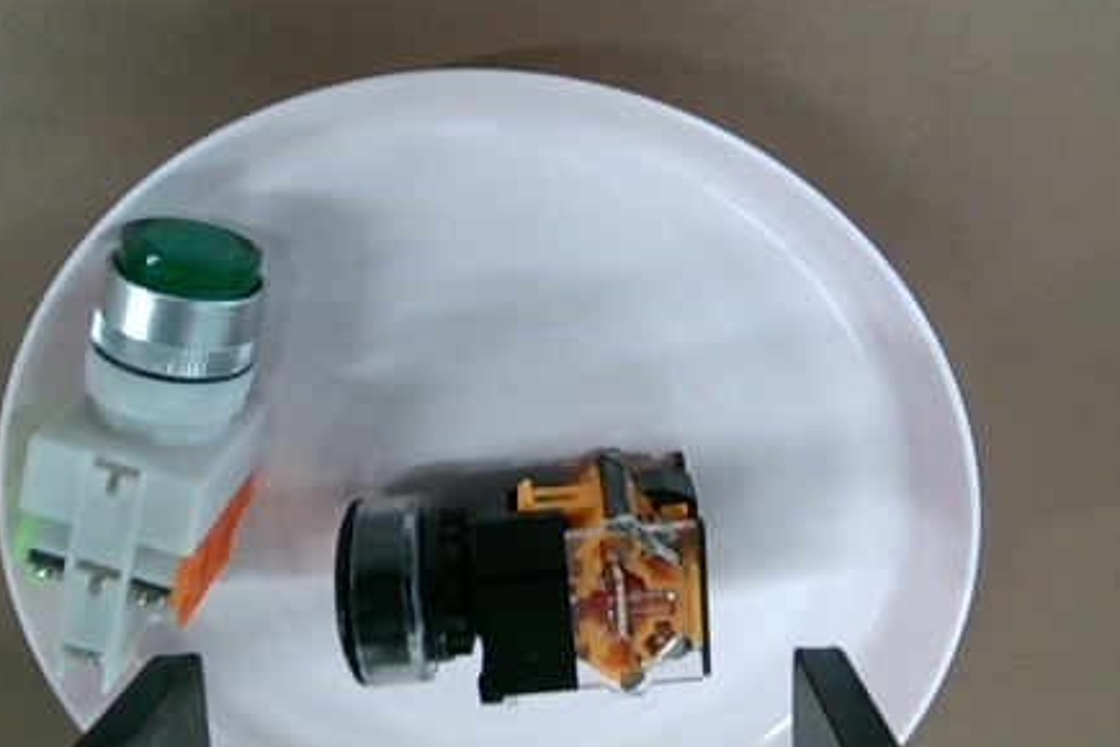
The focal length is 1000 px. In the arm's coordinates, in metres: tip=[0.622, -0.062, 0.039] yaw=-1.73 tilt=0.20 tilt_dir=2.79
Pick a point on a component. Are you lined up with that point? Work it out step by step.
Component: at (572, 570)
Where the gripper would land: (508, 601)
Error right in the image ≈ 0.012 m
Error up in the image ≈ 0.004 m
Image right, in the arm's axes = (cos(yaw), sin(yaw)) = (cos(-1.73), sin(-1.73)) = (-0.159, -0.987)
Image up, in the arm's axes = (-sin(yaw), cos(yaw)) = (0.987, -0.159)
Move = error right * image right + error up * image up = 0.012 * (-0.159, -0.987) + 0.004 * (0.987, -0.159) = (0.002, -0.012) m
Goal = tip + move = (0.622, -0.062) + (0.002, -0.012) = (0.624, -0.074) m
Length of the move = sqrt(0.002^2 + (-0.012)^2) = 0.012 m
Lined up (within 0.02 m)? 0.012 < 0.02, so yes
